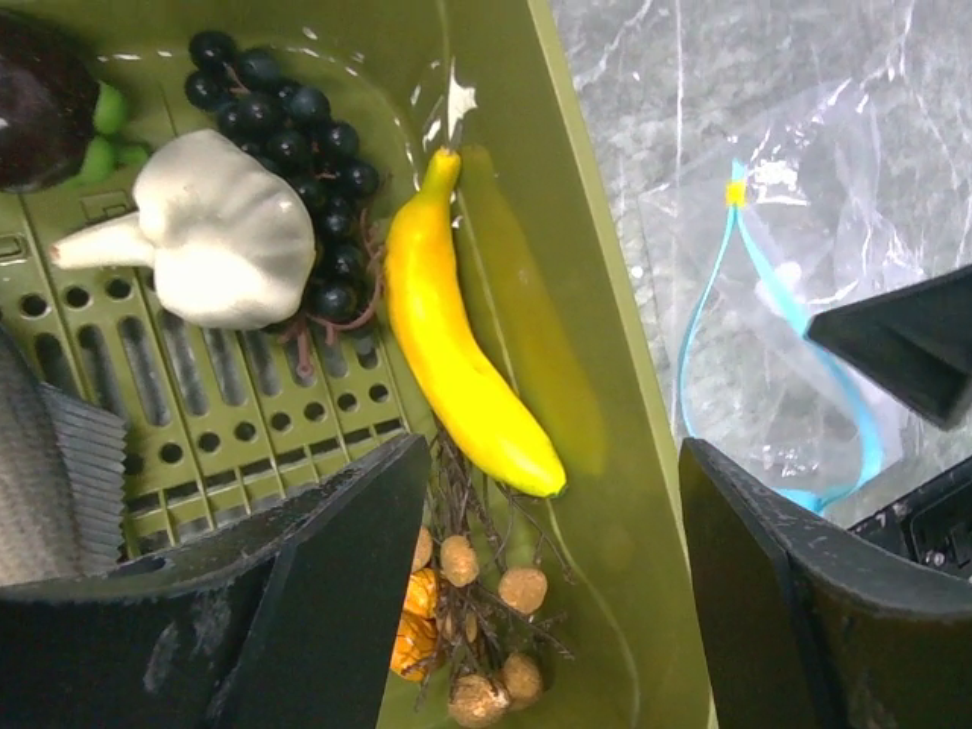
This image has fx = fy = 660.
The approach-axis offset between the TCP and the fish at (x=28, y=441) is 5.2 cm.
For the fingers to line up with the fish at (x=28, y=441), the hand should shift 20.5 cm left.
